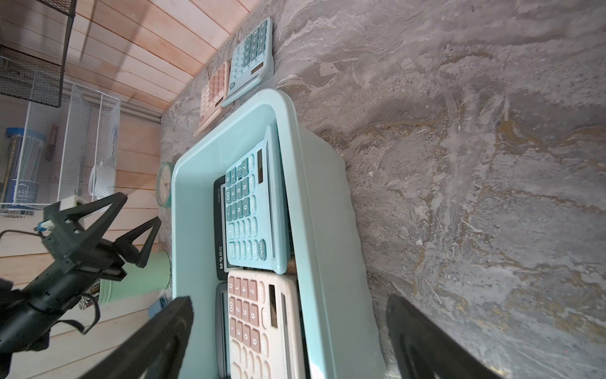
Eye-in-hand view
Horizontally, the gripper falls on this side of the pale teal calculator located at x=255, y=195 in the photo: right
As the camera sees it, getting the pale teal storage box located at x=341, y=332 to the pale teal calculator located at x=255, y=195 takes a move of 7.4cm to the left, 9.3cm up and 5.9cm forward.
